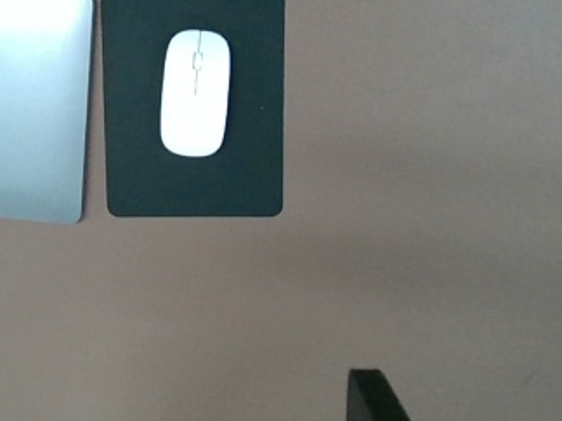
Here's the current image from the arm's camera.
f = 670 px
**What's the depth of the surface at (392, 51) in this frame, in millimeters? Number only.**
612

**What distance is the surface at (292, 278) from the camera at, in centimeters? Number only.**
65.5

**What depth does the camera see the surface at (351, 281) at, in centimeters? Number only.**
66.2

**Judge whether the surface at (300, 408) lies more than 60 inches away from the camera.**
no

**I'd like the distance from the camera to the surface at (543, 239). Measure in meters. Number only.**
0.673

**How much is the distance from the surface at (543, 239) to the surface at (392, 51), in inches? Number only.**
9.1

